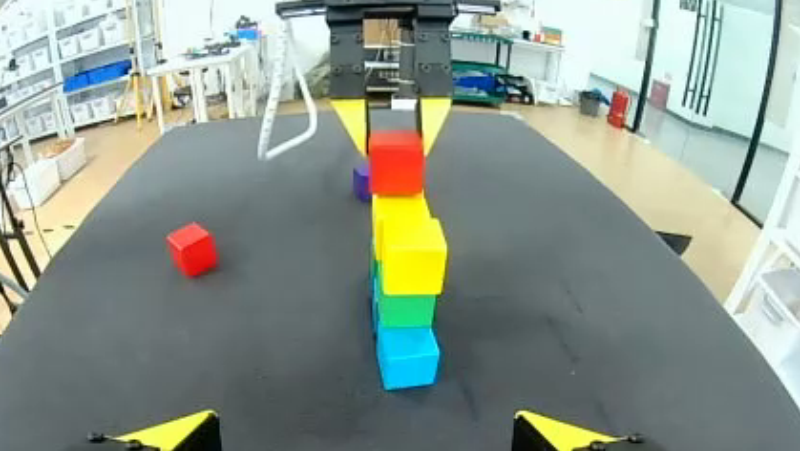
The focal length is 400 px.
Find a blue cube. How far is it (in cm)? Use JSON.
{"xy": [409, 352], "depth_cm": 21.9}
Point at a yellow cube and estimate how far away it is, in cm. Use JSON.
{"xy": [413, 257], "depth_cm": 19.6}
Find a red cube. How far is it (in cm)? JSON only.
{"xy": [396, 151], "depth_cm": 21.6}
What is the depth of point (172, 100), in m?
3.523
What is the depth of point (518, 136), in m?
0.623
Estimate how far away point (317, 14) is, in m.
0.208
